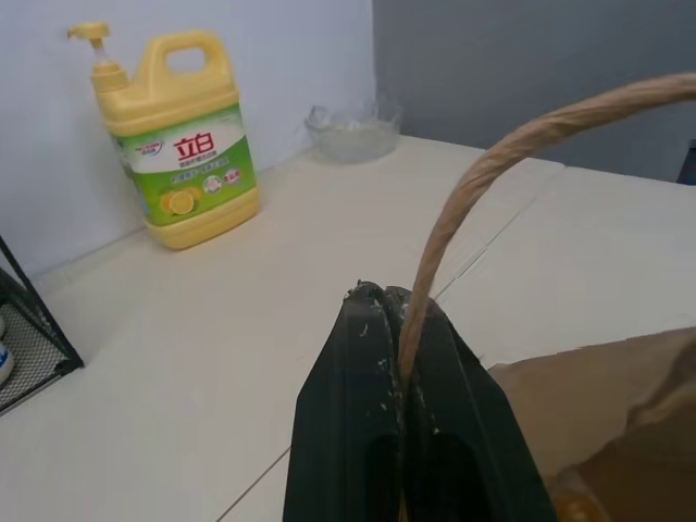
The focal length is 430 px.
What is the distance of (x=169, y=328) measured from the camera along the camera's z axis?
1.380 feet

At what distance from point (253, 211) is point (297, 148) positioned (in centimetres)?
23.1

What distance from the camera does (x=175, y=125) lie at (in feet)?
1.51

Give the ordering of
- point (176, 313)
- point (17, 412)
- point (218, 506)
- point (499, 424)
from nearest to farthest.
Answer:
point (499, 424), point (218, 506), point (17, 412), point (176, 313)

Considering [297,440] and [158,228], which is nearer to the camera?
[297,440]

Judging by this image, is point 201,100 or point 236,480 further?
point 201,100

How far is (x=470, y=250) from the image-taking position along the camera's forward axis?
1.516 feet

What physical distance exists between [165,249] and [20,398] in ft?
0.78

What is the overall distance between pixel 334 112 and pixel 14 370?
2.060 feet

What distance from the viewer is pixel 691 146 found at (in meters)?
0.58

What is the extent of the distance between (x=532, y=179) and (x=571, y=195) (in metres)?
0.06

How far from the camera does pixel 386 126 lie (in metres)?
0.71

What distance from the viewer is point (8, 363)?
0.37 m

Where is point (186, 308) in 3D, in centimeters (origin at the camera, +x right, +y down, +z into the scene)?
(-16.8, 5.0, 44.6)

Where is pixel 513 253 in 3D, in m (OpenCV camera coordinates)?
(0.174, -0.007, 0.446)

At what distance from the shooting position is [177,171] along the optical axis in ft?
1.59

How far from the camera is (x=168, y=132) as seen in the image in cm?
45.9

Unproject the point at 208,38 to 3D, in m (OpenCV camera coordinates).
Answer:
(-0.155, -0.248, 0.471)

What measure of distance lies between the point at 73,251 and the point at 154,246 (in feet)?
0.34

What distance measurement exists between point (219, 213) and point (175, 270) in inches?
3.54

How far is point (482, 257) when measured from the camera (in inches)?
17.63

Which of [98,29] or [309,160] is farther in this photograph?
[309,160]

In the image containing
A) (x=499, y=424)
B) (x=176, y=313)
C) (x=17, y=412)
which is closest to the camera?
(x=499, y=424)
